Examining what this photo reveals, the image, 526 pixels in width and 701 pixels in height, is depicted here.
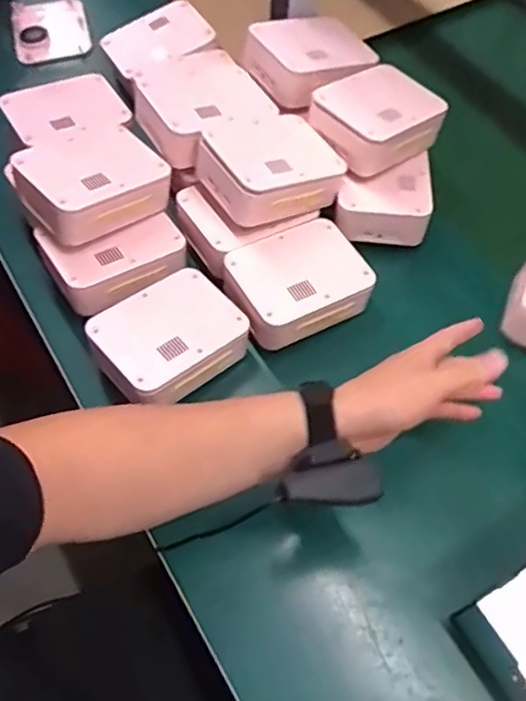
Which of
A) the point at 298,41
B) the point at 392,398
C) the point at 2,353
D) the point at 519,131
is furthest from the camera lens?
the point at 2,353

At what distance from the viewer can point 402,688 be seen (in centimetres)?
46.8

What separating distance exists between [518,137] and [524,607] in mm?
731

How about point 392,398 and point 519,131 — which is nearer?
point 392,398

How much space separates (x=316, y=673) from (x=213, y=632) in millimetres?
88

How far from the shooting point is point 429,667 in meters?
0.477

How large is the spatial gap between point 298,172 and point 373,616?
1.332ft

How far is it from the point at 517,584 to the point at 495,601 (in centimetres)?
2.0

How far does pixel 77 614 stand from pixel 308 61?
24.19 inches

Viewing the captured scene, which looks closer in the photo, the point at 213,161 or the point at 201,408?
the point at 201,408

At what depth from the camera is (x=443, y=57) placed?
939 mm

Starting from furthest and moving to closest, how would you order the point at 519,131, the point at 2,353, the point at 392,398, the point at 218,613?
the point at 2,353
the point at 519,131
the point at 218,613
the point at 392,398

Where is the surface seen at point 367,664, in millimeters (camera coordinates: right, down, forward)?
(82, 246, 481)

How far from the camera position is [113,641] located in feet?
1.989

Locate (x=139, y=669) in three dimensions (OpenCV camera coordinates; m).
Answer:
(-0.119, 0.310, 0.604)

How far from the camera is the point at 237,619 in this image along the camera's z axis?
1.667 ft

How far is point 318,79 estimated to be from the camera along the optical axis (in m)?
0.676

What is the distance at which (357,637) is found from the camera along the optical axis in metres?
0.490

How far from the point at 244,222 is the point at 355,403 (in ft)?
0.786

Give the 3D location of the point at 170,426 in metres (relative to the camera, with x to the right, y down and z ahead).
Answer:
(-0.067, 0.056, 0.461)

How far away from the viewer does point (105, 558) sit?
32.23 inches

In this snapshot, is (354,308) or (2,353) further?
(2,353)

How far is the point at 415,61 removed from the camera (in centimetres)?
92.2
